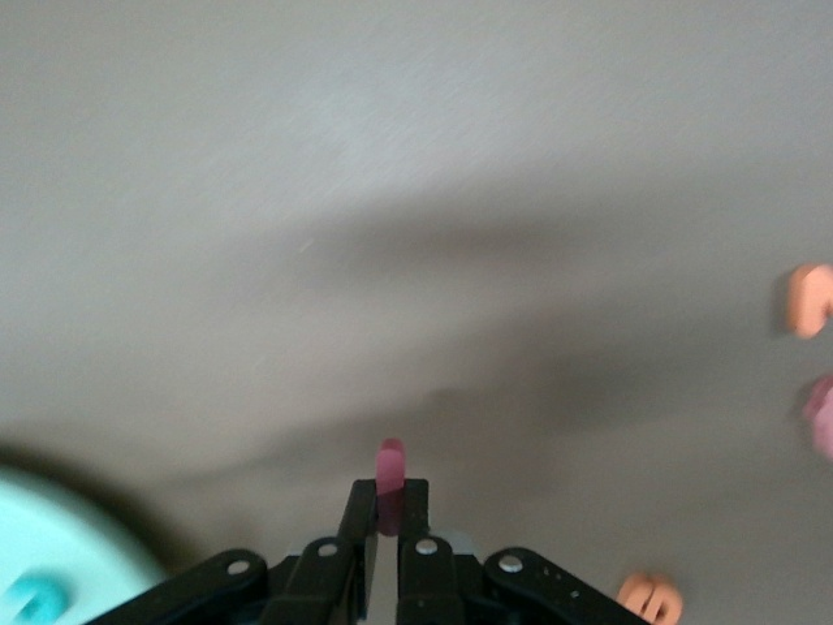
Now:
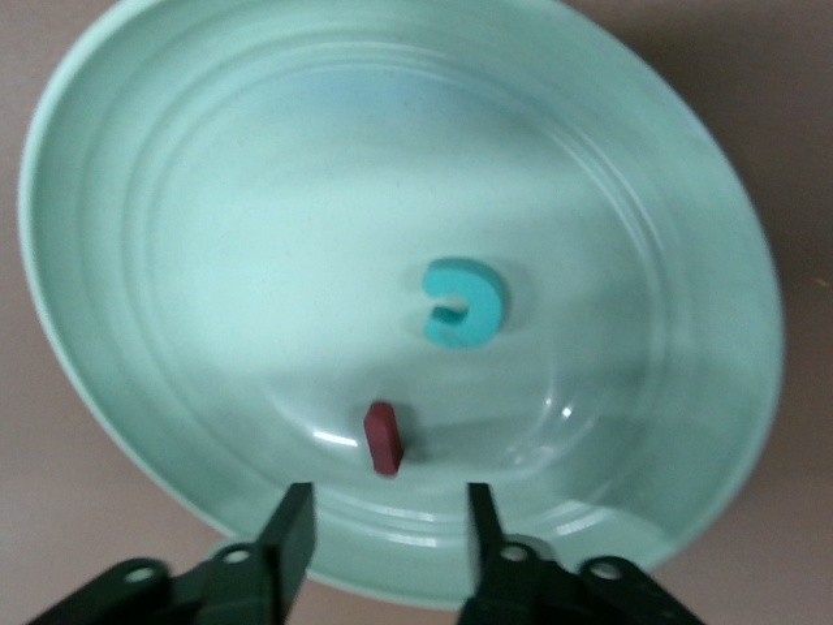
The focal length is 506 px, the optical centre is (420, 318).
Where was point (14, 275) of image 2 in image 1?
out of view
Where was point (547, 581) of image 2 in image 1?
on the gripper
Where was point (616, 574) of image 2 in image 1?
on the gripper
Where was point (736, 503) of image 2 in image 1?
out of view
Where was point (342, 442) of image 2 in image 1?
out of view
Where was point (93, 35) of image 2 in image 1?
out of view
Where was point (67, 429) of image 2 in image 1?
out of view
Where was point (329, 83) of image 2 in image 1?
out of view
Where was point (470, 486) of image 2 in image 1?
on the gripper
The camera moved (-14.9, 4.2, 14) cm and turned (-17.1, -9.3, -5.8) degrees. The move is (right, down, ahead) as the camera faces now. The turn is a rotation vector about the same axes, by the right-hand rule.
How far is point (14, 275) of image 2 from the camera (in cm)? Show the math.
In image 1: out of view, so can't triangulate
Depth by eye: about 17.8 cm
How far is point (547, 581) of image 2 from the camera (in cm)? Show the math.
In image 1: it moves with the camera, so can't triangulate
Depth by eye: about 11.0 cm
